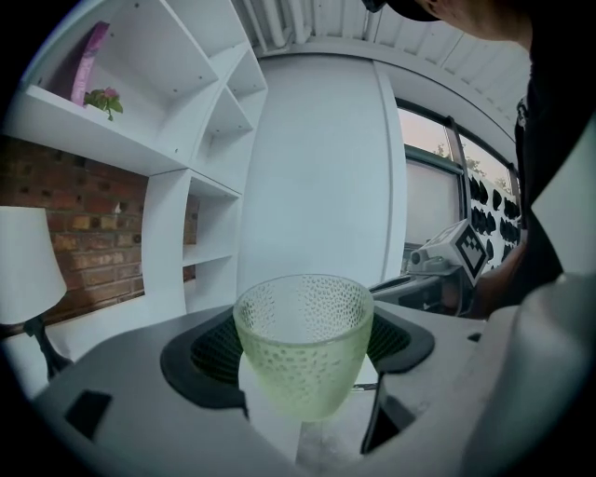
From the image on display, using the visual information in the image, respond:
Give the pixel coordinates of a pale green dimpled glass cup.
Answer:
[303, 354]

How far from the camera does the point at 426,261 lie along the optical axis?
0.552 ft

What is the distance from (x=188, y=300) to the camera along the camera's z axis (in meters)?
0.504

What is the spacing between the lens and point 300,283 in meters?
0.094

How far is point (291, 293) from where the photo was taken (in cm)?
9.4

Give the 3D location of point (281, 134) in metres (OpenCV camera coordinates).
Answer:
(-0.106, -0.588, 0.701)

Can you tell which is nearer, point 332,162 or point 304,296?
point 304,296

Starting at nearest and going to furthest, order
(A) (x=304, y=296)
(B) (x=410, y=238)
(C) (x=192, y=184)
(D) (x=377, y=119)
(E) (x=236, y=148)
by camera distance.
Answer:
(A) (x=304, y=296), (C) (x=192, y=184), (E) (x=236, y=148), (D) (x=377, y=119), (B) (x=410, y=238)

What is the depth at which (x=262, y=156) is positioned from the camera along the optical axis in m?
0.709

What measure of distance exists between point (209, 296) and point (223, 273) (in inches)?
6.30

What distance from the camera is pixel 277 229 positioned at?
2.329 feet

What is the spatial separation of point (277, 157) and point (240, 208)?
14.16 inches

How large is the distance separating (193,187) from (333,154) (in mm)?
682

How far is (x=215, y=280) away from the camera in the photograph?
1.885ft

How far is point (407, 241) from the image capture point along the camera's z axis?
3.089 feet

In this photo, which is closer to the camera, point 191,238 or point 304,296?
point 304,296

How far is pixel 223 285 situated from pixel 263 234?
0.316m

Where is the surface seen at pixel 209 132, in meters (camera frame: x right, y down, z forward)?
(-0.451, -0.521, 0.536)
